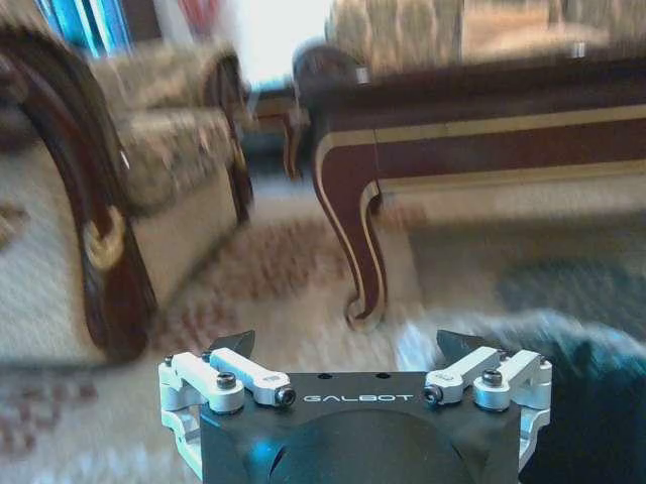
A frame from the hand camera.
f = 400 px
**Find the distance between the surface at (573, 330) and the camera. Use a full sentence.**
Relative to the camera, the surface at (573, 330) sits at a depth of 381 mm.

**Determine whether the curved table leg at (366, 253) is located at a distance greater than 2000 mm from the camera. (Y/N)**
N

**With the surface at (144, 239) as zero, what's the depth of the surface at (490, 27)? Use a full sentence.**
Along the optical axis, the surface at (490, 27) is offset behind the surface at (144, 239) by 1194 mm.

